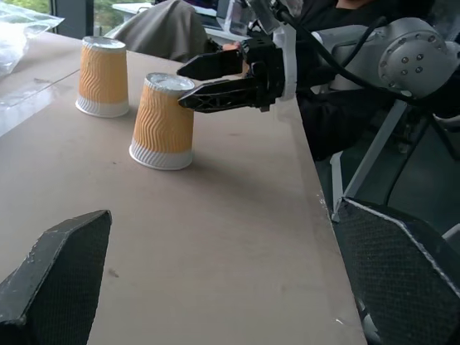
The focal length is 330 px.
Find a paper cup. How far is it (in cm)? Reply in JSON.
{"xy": [104, 86], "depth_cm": 40.5}
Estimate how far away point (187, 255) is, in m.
0.259
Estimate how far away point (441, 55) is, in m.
0.301
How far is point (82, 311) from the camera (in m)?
0.077
